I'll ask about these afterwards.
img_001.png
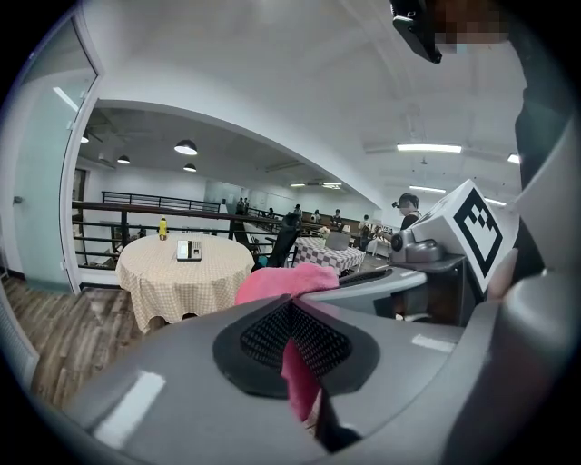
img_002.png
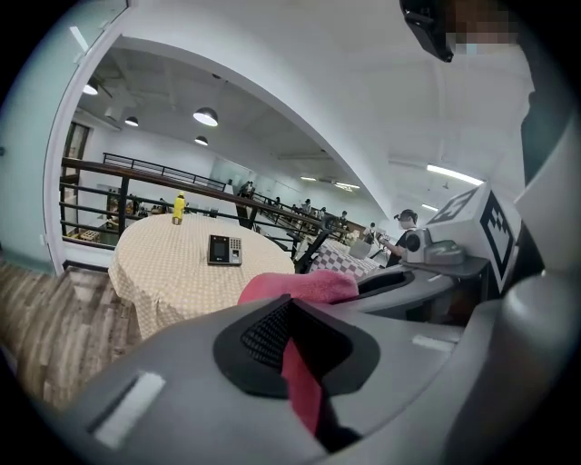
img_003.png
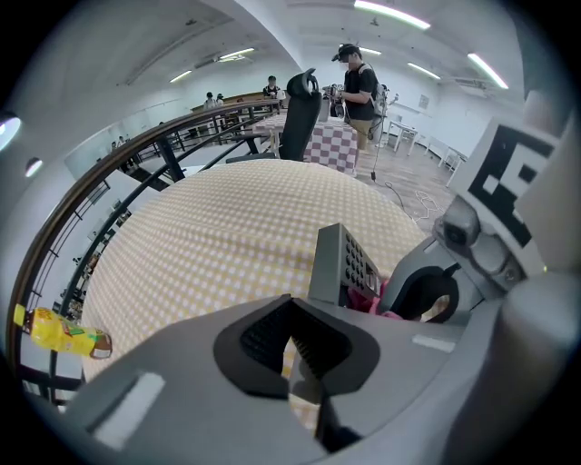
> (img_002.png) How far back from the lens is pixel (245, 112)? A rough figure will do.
Approx. 3.6 metres
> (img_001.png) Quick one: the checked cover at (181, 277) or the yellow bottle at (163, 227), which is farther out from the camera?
The yellow bottle
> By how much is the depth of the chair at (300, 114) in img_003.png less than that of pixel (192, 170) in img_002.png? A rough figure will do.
4.5 metres
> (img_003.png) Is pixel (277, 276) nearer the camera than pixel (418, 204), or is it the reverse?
Pixel (277, 276)
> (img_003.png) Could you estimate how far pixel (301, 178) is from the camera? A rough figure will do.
Approx. 0.4 metres
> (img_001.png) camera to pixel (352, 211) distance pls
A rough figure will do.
Approx. 6.2 metres
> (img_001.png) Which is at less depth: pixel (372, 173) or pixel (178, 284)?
Pixel (178, 284)
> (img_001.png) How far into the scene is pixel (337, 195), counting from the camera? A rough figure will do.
Approx. 6.7 metres
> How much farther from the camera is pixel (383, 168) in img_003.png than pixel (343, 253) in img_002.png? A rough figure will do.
0.7 metres
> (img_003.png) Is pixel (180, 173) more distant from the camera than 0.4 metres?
Yep
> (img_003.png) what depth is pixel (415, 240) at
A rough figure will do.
Approx. 0.3 metres
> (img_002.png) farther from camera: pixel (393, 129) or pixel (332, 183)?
Pixel (332, 183)
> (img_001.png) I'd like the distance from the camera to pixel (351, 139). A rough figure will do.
Approx. 3.2 metres
